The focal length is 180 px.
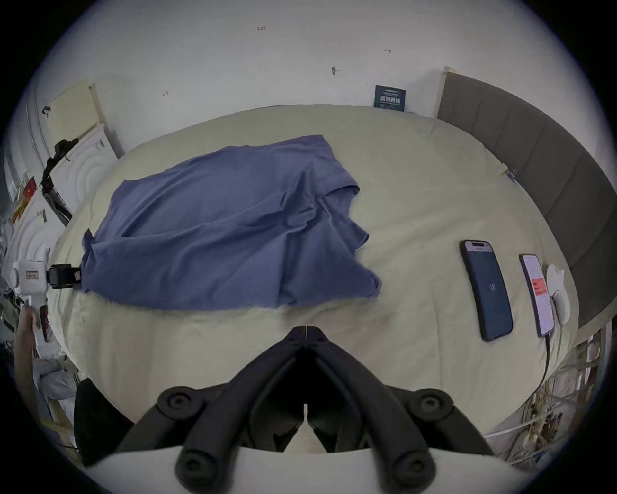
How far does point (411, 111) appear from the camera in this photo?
0.733m

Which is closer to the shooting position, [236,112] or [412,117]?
[412,117]

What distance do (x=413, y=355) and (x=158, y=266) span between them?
0.318 meters

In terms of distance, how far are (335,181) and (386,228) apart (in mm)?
109

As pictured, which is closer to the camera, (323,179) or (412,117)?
(323,179)

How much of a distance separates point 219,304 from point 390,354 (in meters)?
0.183

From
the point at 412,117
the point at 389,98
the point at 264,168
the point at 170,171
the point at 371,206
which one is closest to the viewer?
the point at 371,206

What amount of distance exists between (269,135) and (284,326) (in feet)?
1.535

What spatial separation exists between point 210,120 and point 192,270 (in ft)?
3.228

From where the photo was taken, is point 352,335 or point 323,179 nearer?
point 352,335

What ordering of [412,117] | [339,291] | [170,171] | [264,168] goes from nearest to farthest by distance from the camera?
[339,291] < [264,168] < [170,171] < [412,117]

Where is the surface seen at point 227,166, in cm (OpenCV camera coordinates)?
(-16.3, -16.2, 32.0)

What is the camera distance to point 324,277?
19.1cm

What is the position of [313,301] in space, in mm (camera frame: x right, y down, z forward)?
(5, 55, 182)

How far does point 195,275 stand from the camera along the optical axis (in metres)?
0.189

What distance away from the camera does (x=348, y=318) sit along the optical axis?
0.562 ft

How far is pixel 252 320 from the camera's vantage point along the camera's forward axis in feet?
0.566

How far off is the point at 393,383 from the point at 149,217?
0.458 meters

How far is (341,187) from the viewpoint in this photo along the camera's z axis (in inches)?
10.58

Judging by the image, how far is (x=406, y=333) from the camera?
15.7cm

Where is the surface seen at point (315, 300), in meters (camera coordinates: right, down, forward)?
(0.007, 0.054, 0.182)

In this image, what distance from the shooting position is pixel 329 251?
8.15 inches

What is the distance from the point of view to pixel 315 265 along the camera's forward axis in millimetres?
197
